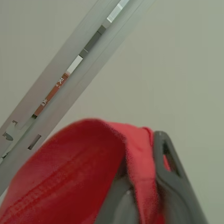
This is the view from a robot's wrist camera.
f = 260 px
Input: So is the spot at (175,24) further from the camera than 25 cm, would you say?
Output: Yes.
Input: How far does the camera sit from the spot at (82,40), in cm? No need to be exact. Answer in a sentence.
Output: The range from the camera to the spot at (82,40) is 47 cm.
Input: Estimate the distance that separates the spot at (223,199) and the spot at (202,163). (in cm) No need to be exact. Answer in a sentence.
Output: The distance of the spot at (223,199) from the spot at (202,163) is about 19 cm.
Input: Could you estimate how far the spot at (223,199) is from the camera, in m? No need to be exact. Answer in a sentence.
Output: Relative to the camera, the spot at (223,199) sits at a depth of 0.77 m.
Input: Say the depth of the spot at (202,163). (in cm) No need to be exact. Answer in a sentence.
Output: The distance between the lens and the spot at (202,163) is 68 cm.
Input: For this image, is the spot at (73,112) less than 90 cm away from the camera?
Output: Yes.
